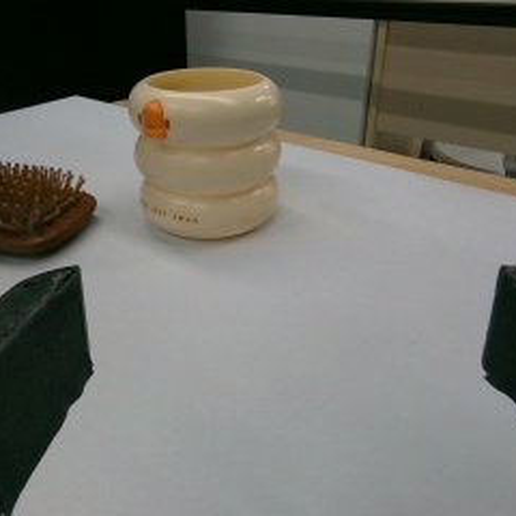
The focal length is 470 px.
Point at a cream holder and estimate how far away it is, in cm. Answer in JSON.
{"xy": [203, 110], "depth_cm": 27.7}
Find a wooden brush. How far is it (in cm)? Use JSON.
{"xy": [29, 201], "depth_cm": 32.2}
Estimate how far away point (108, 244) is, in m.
0.325
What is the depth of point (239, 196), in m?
0.314
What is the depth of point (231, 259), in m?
0.307
